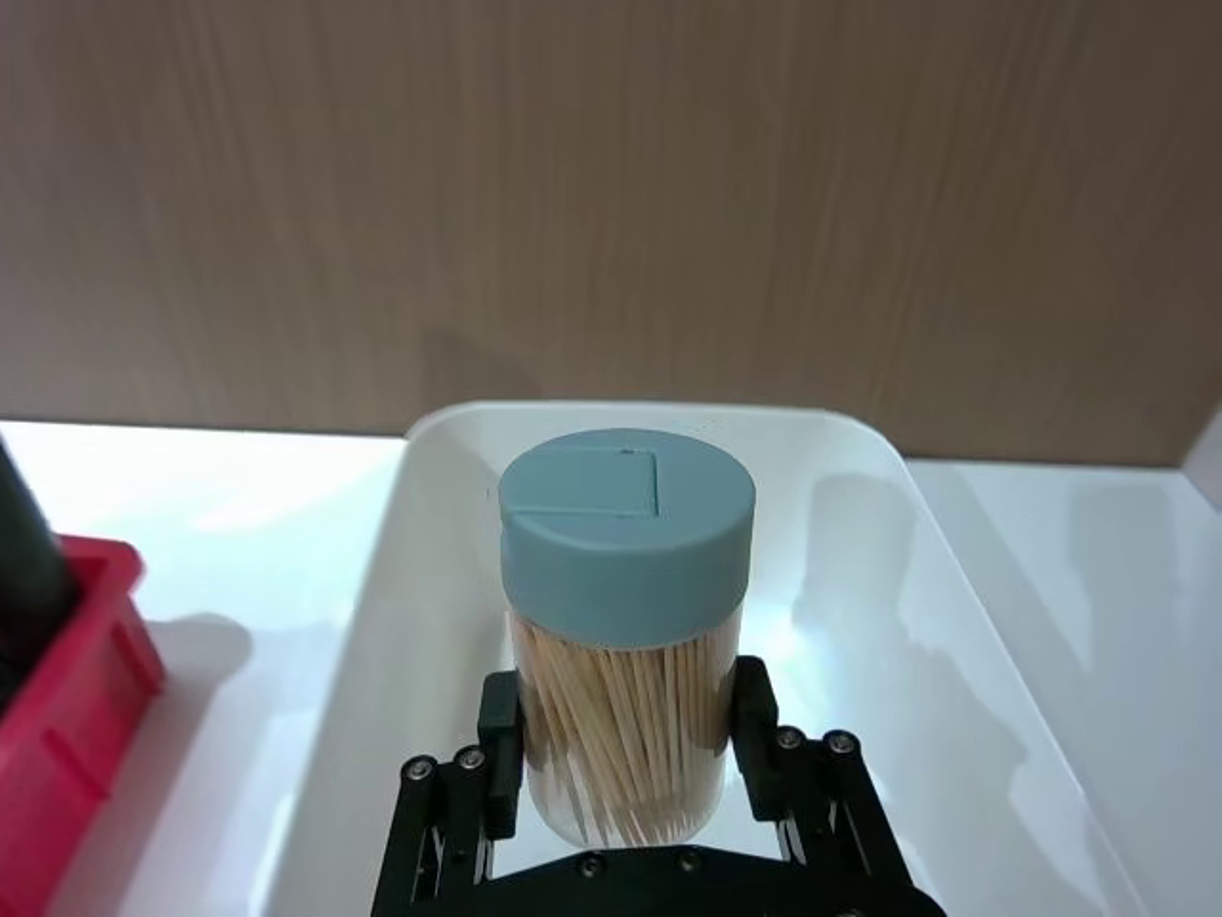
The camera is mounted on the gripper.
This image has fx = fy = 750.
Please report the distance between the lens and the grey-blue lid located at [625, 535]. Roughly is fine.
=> about 12 centimetres
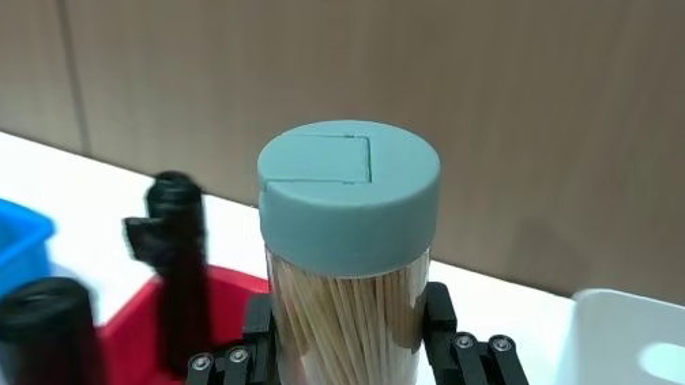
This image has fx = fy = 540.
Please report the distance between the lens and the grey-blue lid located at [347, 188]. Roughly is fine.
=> about 12 centimetres
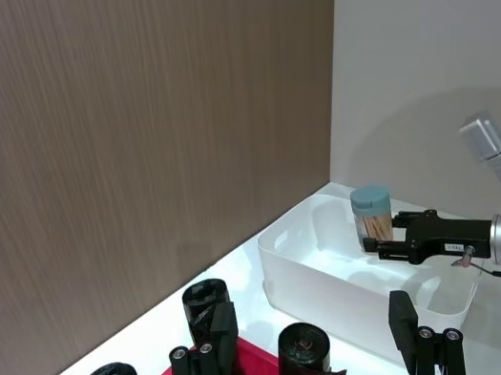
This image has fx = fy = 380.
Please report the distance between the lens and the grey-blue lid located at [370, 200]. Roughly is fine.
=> about 47 centimetres
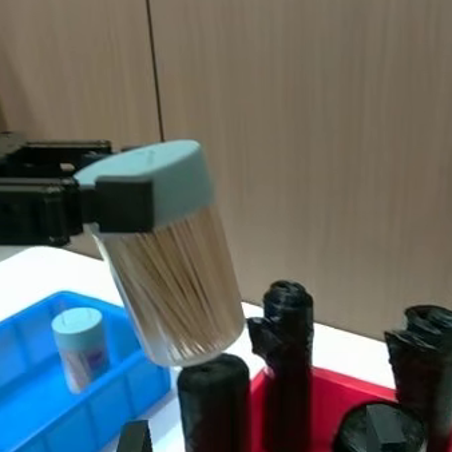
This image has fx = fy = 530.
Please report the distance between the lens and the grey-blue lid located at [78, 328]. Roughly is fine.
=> about 52 centimetres
